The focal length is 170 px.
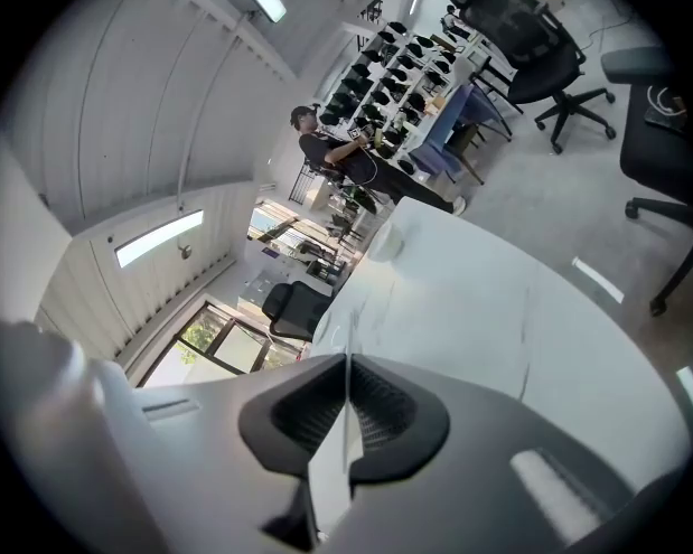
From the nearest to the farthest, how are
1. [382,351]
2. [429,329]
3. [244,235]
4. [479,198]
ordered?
[429,329] < [382,351] < [479,198] < [244,235]

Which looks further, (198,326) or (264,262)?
(264,262)

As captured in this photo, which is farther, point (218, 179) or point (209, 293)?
point (209, 293)

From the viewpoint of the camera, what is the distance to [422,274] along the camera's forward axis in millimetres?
242

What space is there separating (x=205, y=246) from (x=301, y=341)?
2.546 meters

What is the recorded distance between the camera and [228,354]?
8.311 feet

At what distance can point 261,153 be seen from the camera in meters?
2.467

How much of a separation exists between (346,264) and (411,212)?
360.8 cm

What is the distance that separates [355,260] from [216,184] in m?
2.759

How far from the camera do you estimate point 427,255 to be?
253 millimetres

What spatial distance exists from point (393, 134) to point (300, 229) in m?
4.010

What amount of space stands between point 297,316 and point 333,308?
78.6 centimetres

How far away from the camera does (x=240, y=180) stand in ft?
7.994

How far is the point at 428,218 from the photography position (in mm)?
297

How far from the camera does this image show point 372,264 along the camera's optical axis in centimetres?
49.0

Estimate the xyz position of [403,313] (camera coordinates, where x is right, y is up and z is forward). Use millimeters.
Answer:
(85, -55, 242)

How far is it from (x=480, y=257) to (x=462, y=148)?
1668mm

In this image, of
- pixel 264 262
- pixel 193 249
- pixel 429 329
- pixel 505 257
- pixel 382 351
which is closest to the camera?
pixel 505 257

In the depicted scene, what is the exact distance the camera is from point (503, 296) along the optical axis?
11.2cm

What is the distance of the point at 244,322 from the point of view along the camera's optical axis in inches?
120.58

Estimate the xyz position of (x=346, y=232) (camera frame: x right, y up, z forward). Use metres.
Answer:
(-0.002, 0.969, 3.578)

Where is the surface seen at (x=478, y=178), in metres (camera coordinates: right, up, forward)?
(1.172, 0.871, 1.133)

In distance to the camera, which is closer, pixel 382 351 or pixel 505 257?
pixel 505 257
